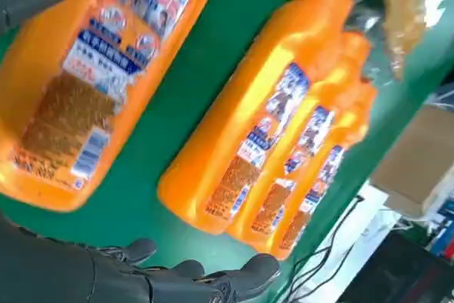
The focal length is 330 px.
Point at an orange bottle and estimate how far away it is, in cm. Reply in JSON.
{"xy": [331, 97], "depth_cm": 36.4}
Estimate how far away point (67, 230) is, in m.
0.306
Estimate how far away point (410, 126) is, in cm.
72.6
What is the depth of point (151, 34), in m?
0.199
